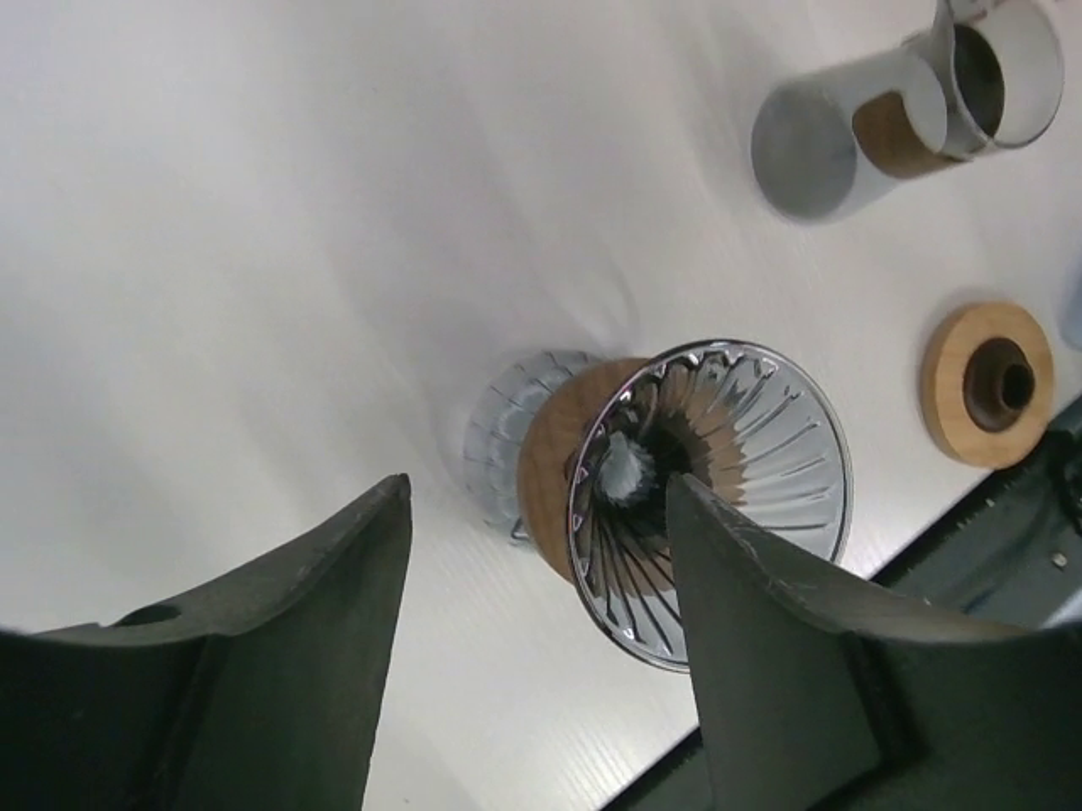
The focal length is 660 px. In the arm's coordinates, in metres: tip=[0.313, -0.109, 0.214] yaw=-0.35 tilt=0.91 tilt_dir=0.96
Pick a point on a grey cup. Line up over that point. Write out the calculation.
Grey cup: at (825, 152)
Spot straight below the gripper: (418, 431)
Offset right in the picture: about 0.216 m
Offset up in the picture: about 0.150 m
Picture right, in the arm's axes = (cos(yaw), sin(yaw)) = (cos(-0.35), sin(-0.35)) = (0.939, -0.343)
Picture up, in the arm's axes = (-sin(yaw), cos(yaw)) = (0.343, 0.939)
Move = offset right * picture right + offset up * picture up = 0.216 * (0.939, -0.343) + 0.150 * (0.343, 0.939) = (0.254, 0.067) m
Goal = tip + move = (0.313, -0.109) + (0.254, 0.067) = (0.567, -0.042) m
Length of the move = sqrt(0.254^2 + 0.067^2) = 0.263 m
Lined up to begin with (within 0.02 m)? 0.263 >= 0.02, so no
